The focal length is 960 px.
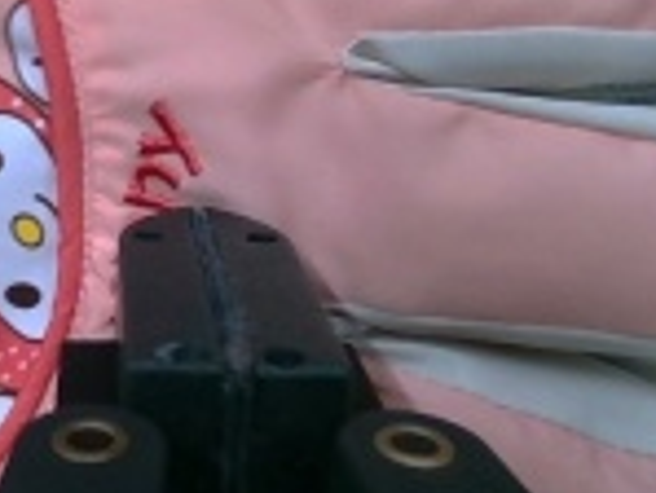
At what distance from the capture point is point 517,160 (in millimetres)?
99

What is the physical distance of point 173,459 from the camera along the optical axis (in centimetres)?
7.8

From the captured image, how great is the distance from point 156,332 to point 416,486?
0.081 ft

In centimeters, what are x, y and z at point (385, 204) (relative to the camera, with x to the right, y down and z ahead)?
(0.5, -0.4, 10.3)

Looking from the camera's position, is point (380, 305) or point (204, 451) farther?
point (380, 305)

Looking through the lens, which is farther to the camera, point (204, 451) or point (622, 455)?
point (622, 455)

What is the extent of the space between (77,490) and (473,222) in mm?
52

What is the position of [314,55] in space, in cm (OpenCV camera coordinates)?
(-0.2, -2.3, 11.6)

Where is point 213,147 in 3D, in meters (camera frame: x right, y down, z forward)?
(-0.013, -0.011, 0.108)

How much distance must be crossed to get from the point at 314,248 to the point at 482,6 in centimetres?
3.1

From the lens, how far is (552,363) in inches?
4.53

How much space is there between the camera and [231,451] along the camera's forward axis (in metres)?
0.078

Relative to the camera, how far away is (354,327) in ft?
0.388

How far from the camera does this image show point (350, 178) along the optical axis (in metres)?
0.103

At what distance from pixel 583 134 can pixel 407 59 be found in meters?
0.018

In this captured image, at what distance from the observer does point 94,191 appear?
0.117 meters

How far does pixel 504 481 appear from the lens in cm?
7.2

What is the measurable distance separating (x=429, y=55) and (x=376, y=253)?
22 mm

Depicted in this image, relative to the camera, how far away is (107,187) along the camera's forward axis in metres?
0.115

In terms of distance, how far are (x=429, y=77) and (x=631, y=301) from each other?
2.9cm
